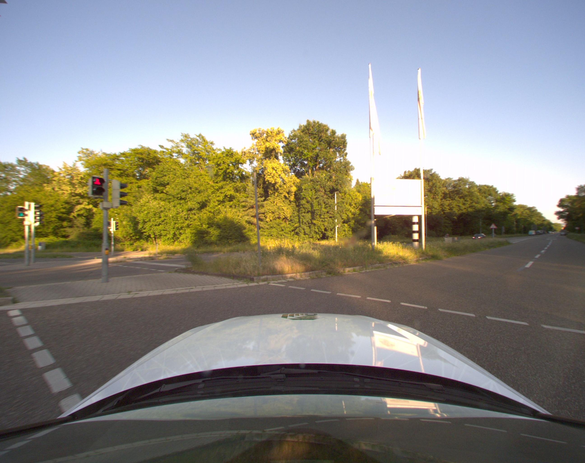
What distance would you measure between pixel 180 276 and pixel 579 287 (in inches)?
475

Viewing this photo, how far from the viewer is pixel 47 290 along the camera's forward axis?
5853mm

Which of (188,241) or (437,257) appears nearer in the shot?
(437,257)

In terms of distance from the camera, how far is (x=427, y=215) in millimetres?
62578

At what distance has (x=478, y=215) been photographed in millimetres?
65334

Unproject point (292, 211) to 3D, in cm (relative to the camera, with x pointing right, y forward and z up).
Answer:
(-60, 3404, 281)

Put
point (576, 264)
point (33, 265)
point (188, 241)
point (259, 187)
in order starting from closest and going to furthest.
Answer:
1. point (576, 264)
2. point (33, 265)
3. point (188, 241)
4. point (259, 187)

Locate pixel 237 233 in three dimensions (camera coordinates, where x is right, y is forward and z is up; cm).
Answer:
(-783, 2912, -49)

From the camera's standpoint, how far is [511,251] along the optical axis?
672 inches

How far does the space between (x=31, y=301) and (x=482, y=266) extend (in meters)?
14.8

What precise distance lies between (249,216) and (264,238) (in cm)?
587

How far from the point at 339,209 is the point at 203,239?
21580mm

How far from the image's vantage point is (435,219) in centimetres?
6127

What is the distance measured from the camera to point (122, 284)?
6428mm

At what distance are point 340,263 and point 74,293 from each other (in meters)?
8.08

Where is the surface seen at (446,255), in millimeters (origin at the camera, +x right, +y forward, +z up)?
(8643, 12652, -1417)

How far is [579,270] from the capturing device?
347 inches

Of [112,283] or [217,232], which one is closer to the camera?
[112,283]

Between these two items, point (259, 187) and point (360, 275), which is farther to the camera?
point (259, 187)

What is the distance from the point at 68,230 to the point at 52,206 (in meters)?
5.52

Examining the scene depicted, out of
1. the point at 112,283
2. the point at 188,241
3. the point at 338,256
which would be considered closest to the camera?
the point at 112,283

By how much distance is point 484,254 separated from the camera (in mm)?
15012

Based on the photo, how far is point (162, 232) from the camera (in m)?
26.4
